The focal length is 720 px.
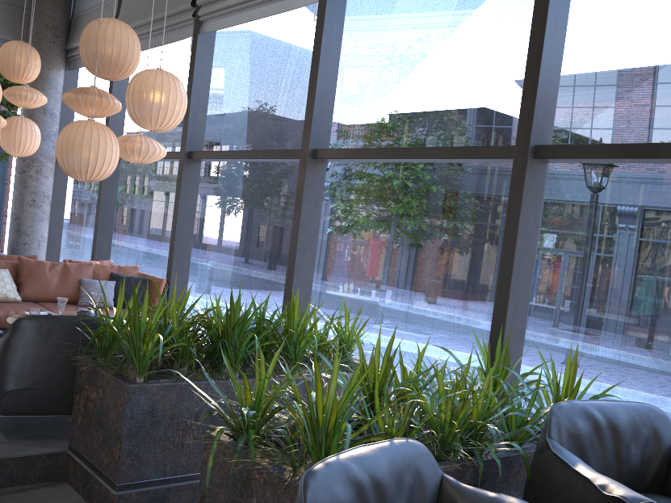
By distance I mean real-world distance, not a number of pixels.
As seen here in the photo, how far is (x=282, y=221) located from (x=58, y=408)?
2.57 metres

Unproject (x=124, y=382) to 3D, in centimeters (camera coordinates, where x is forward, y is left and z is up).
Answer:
(358, 105, -65)

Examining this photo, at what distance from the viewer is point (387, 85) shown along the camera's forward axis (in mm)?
5245

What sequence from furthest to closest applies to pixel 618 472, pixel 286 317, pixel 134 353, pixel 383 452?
pixel 286 317
pixel 134 353
pixel 618 472
pixel 383 452

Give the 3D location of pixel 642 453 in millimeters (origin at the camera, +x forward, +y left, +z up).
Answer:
(3103, -1349, -888)

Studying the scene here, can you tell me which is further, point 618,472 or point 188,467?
point 188,467

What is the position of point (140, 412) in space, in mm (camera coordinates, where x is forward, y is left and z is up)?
(3579, 972, -804)

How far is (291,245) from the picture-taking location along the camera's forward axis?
5.68 m

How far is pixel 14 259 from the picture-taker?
7223 mm

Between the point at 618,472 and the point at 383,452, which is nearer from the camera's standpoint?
the point at 383,452

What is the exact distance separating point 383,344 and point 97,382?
2034mm

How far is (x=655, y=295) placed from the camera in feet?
11.7

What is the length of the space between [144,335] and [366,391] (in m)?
1.23

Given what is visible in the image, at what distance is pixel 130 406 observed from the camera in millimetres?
3543

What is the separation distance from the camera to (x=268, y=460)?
2.50 m

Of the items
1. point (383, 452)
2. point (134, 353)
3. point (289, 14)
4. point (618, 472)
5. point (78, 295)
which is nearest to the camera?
point (383, 452)

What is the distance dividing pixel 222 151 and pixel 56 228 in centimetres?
466

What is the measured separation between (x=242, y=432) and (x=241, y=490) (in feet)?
0.93

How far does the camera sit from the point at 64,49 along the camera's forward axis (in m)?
9.96

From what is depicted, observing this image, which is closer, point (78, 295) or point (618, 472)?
point (618, 472)

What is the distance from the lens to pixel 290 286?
5646mm

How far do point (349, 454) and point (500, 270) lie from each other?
2.16 meters

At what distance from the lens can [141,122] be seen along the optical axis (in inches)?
217
